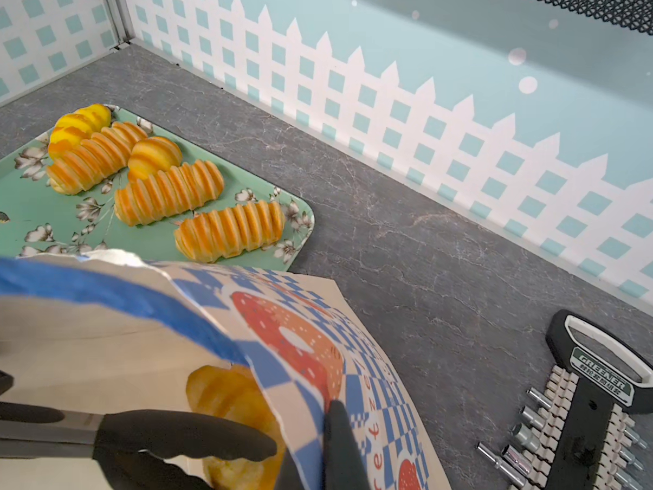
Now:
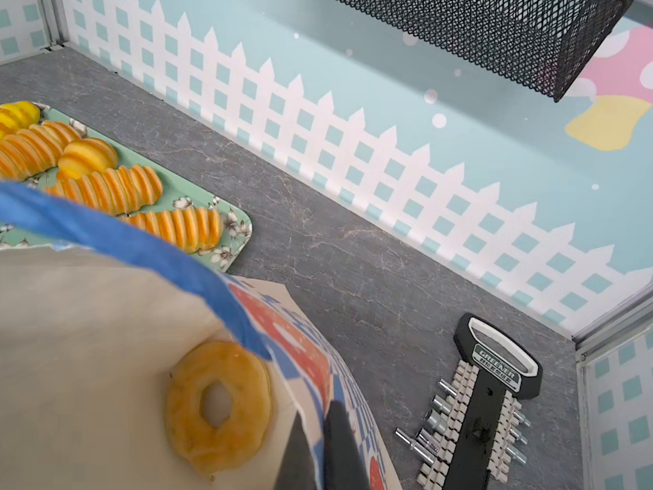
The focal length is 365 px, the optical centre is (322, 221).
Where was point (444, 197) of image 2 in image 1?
[533, 173]
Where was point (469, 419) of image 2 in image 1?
[567, 437]
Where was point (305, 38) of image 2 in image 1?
[364, 4]
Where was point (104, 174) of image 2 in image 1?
[168, 172]
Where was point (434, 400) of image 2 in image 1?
[524, 412]
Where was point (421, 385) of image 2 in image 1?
[508, 394]
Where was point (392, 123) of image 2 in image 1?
[468, 92]
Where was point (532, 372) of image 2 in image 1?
[648, 382]
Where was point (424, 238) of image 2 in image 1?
[507, 220]
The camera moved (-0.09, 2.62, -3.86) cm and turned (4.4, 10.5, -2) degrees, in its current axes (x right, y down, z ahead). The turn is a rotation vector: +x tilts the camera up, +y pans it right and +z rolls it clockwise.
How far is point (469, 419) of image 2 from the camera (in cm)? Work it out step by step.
Same point in image 1: (567, 437)
Lens distortion: small, but non-square pixels can throw off triangulation
Estimated depth ≈ 45.6 cm
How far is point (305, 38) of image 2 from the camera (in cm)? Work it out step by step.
Same point in image 1: (364, 4)
Lens distortion: small, but non-square pixels can throw off triangulation
Estimated depth ≈ 57.6 cm
